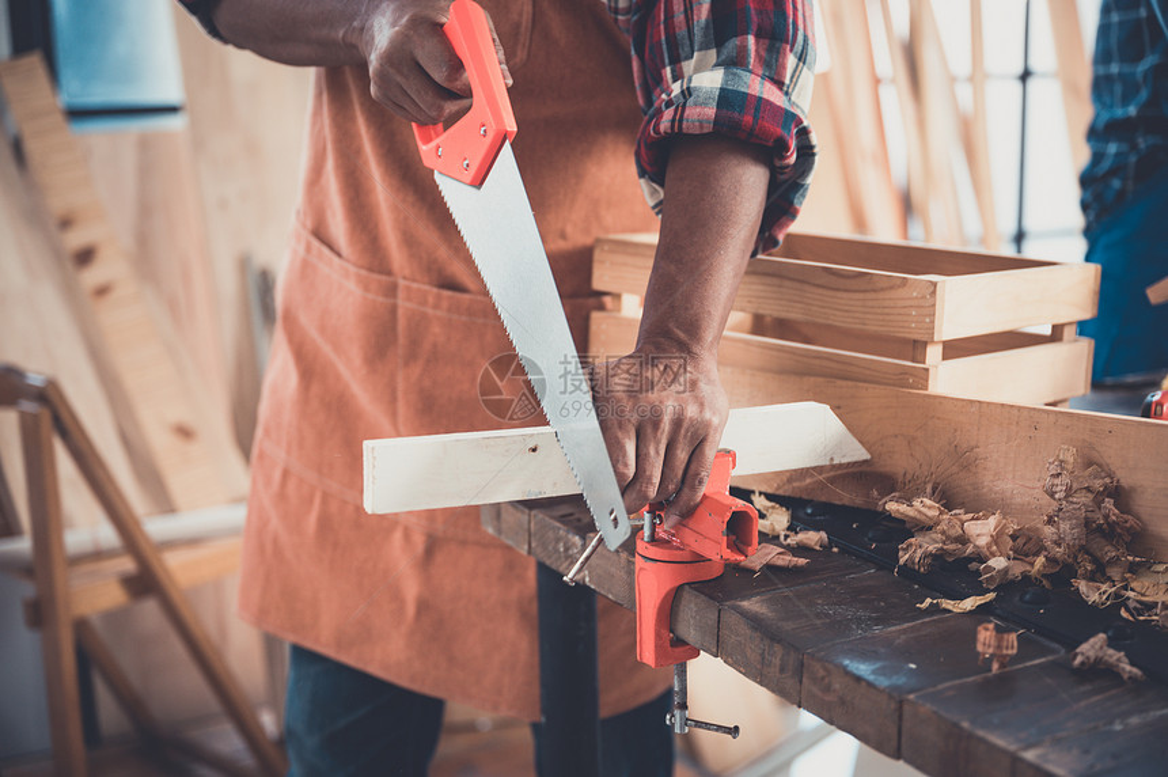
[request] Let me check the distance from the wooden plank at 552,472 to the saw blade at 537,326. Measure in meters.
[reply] 0.109 m
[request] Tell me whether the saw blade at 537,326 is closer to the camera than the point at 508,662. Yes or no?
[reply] yes
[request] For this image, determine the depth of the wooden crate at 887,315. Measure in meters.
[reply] 1.249 m
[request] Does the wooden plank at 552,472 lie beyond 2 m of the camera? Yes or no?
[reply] no
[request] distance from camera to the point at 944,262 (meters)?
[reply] 1.403 m
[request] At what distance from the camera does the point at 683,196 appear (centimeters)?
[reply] 122.8 cm
